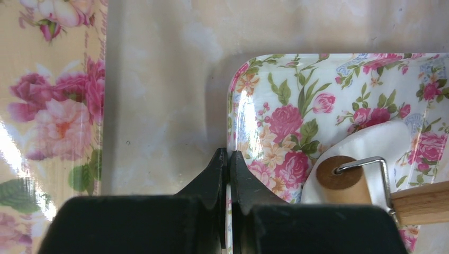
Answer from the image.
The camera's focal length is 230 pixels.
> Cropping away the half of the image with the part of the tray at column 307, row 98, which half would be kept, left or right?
Left.
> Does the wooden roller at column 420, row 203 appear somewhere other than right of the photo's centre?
No.
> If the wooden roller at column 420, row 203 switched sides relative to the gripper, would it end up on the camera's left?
Yes.
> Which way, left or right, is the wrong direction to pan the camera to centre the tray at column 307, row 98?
Left.
